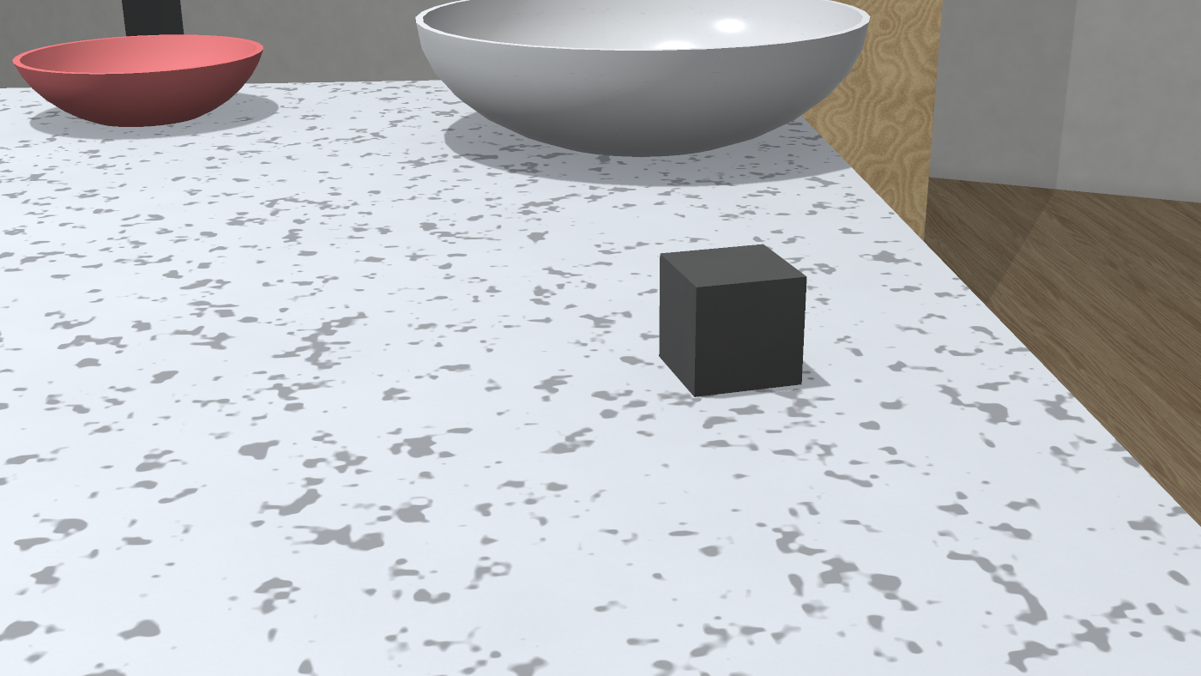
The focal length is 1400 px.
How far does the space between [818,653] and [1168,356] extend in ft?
8.816

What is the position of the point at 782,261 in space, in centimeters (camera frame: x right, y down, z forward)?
(4.5, -1.9, 34.4)

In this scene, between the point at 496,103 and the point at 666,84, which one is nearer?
the point at 666,84

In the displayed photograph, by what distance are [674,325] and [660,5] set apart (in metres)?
0.364

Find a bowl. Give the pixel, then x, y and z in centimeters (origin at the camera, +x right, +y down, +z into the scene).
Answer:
(141, 88), at (-19.6, -10.6, 59.6)

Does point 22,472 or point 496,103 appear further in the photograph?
point 496,103

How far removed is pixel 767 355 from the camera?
1.105ft

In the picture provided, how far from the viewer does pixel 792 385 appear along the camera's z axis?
13.45 inches

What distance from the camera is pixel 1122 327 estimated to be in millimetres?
2855

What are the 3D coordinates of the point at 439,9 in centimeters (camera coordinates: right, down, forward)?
(-7.0, -14.4, 61.1)

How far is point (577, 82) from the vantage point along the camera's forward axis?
509 millimetres

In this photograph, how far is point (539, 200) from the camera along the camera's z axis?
505 mm

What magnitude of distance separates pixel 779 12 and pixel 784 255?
0.242 m

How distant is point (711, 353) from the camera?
1.091 feet

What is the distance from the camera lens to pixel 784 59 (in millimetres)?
515

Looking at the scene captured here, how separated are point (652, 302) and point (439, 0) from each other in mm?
4252

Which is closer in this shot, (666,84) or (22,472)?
(22,472)

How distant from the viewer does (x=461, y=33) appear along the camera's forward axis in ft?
2.056
